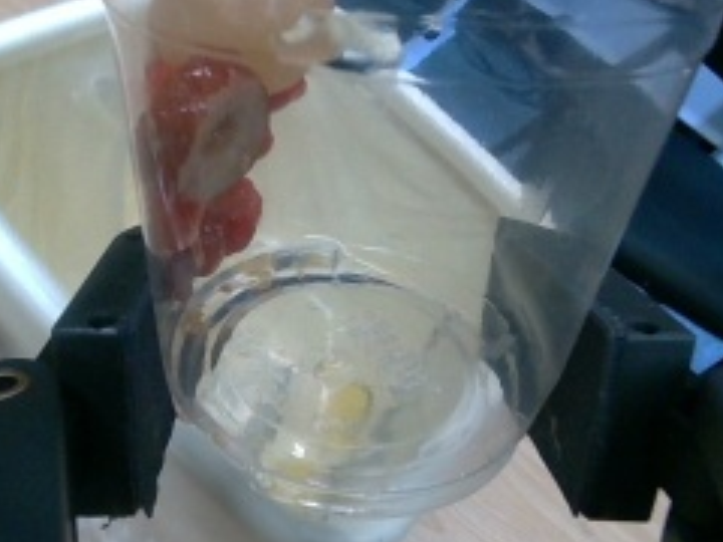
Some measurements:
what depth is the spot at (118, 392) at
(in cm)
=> Roughly 7.0 cm.
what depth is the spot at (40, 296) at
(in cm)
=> About 13.0 cm from the camera.
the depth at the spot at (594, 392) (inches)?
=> Estimated at 3.1 in.
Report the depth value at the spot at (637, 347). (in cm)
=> Around 7.6 cm.
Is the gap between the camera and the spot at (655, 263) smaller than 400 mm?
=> No.
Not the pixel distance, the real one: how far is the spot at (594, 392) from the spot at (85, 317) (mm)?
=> Straight line: 58 mm.
